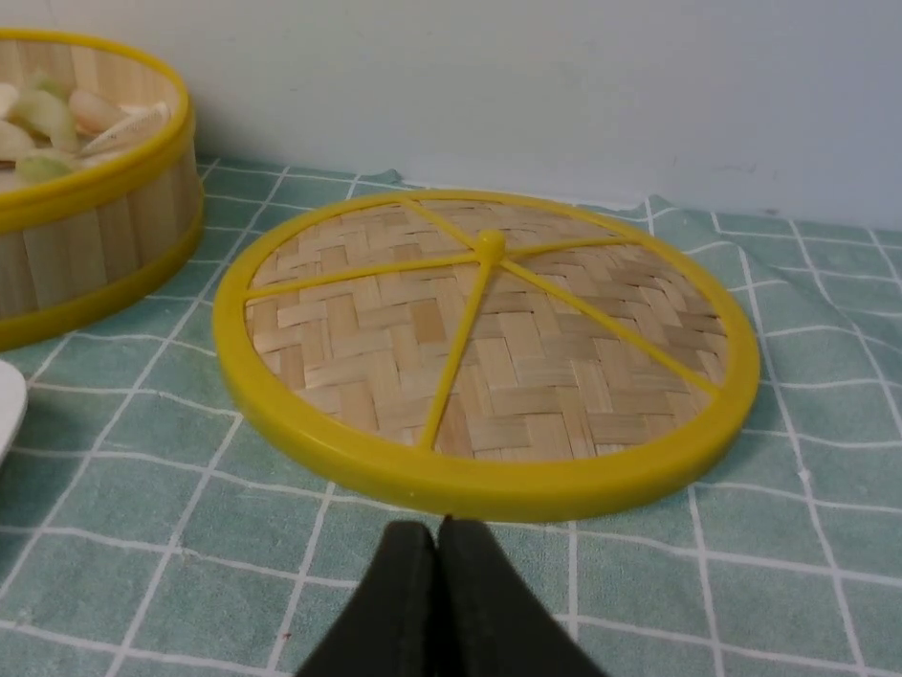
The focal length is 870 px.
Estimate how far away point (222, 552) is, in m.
0.291
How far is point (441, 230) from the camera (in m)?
0.432
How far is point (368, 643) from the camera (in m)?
0.076
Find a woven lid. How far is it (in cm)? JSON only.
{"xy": [476, 324], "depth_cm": 36.7}
